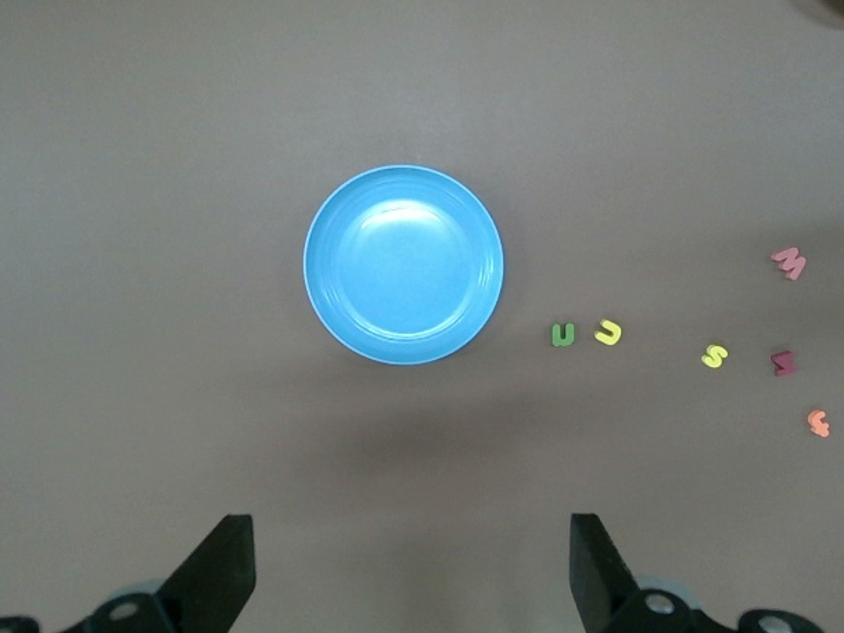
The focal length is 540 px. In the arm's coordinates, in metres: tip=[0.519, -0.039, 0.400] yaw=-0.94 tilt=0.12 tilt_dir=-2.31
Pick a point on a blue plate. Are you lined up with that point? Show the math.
Blue plate: at (405, 265)
Going straight down, the gripper lands at: (427, 303)
Offset right in the picture ≈ -0.022 m
Offset up in the picture ≈ 0.040 m
Picture right, in the arm's axes = (cos(yaw), sin(yaw)) = (cos(-0.94), sin(-0.94)) = (0.590, -0.808)
Picture up, in the arm's axes = (-sin(yaw), cos(yaw)) = (0.808, 0.590)
Move = offset right · picture right + offset up · picture up = -0.022 · (0.590, -0.808) + 0.040 · (0.808, 0.590) = (0.019, 0.041) m
New position = tip + move = (0.519, -0.039) + (0.019, 0.041) = (0.538, 0.002) m
Distance to move = √(0.019² + 0.041²) = 0.045 m
Lined up (within 0.02 m)? 0.045 ≥ 0.02, so no
